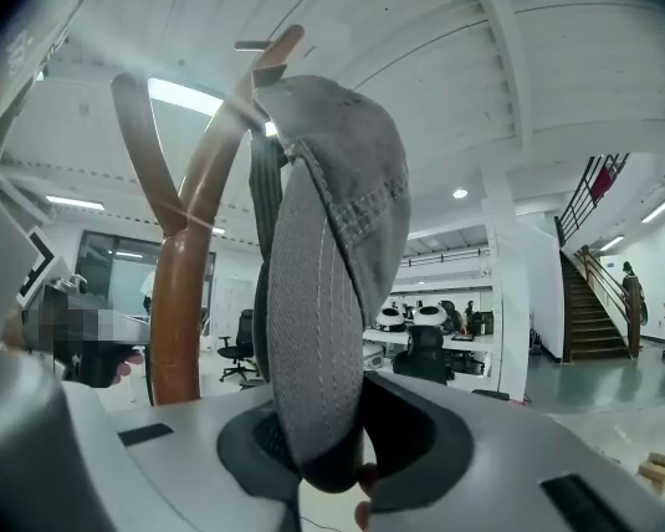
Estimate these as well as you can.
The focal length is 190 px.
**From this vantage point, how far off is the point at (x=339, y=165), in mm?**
Depth: 90 mm.

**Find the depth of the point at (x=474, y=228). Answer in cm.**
The point at (x=474, y=228) sits about 122.6 cm away.

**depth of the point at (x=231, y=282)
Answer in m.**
Looks like 4.514 m.

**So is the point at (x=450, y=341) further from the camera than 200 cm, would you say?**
no

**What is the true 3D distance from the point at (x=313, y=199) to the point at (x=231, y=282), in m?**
Around 5.140 m.

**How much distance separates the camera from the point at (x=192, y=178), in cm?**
About 11.0 cm from the camera.

